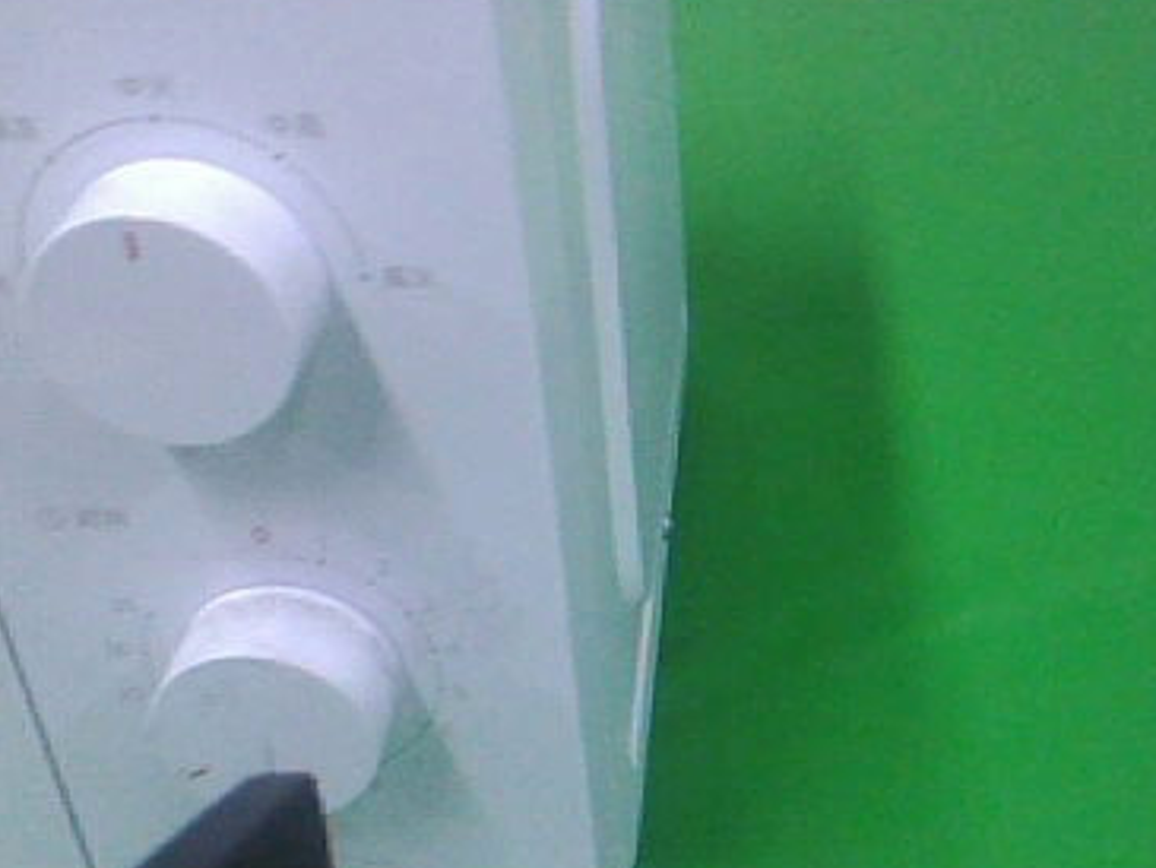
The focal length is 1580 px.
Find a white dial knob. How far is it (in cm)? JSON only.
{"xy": [175, 286], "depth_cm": 21.0}
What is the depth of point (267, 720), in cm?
25.0
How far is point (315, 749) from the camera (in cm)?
25.4
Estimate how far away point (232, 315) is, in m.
0.212
